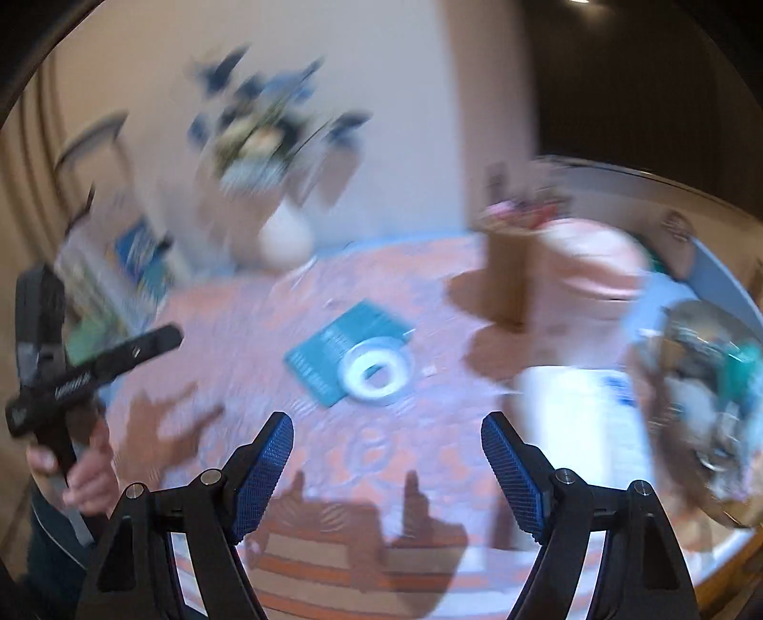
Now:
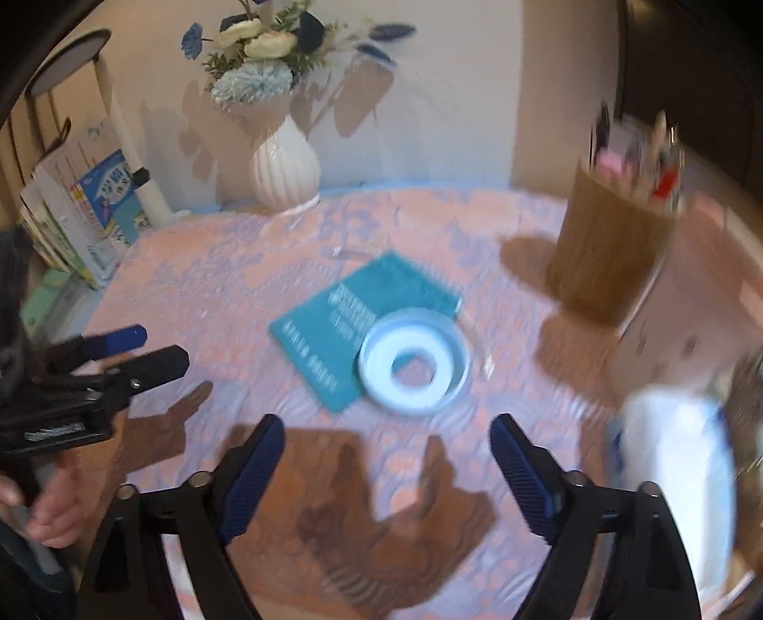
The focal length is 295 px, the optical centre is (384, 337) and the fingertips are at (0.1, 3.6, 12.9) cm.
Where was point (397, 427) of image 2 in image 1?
[367, 411]
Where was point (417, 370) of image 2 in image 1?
[379, 375]
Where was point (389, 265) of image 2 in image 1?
[365, 308]
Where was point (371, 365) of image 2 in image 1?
[349, 375]
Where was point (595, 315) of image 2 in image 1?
[515, 326]
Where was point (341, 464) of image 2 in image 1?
[331, 438]
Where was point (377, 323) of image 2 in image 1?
[355, 348]
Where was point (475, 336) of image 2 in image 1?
[422, 351]
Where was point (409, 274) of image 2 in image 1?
[379, 313]
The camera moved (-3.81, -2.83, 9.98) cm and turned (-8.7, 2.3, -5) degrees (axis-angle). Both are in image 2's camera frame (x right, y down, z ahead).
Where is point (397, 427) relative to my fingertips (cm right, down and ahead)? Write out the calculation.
In image 1: (367, 411)
Lens distortion: small
With the camera's turn undone = (367, 411) rotated by (8.7, -2.3, 5) degrees = (351, 363)
Disparity in y = 363 − 427 = -64 px
Pixels from centre = 363 − 337 = 26 px
Depth = (focal length × move down − pixels from centre × move ahead) / disparity = (295 × (-2.83) − 26 × 9.98) / (-64) = (-834.85 − 259.48) / (-64) = -1094.33 / (-64) = 17.1 cm
Right of the camera ≈ 0.8 cm
Down from the camera ≈ 5.4 cm
From the fingertips = (right, down, depth) − fingertips = (0.8, 5.4, 17.1) − (0.1, 3.6, 12.9) = (0.7, 1.8, 4.2) cm
If I closed now, would that point be between the fingertips? no
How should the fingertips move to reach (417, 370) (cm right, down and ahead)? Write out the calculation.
In image 1: (379, 375)
Lens distortion: small
With the camera's turn undone = (379, 375) rotated by (8.7, -2.3, 5) degrees = (366, 329)
Disparity in x = 366 − 417 = -51 px
Pixels from centre = 366 − 384 = -18 px
Depth = (focal length × move right − pixels from centre × move ahead) / disparity = (295 × (-3.81) − (-18) × 9.98) / (-51) = (-1123.95 − (-179.64)) / (-51) = -944.31 / (-51) = 18.5 cm
Right of the camera = (x − centre x) × depth / focal length = (417 − 384) × 18.5 / 295 = 2.1 cm
Down from the camera = (y − centre y) × depth / focal length = (370 − 337) × 18.5 / 295 = 2.1 cm
From the fingertips = (right, down, depth) − fingertips = (2.1, 2.1, 18.5) − (0.1, 3.6, 12.9) = (2.0, -1.5, 5.6) cm
If I closed now, would that point be between the fingertips? no
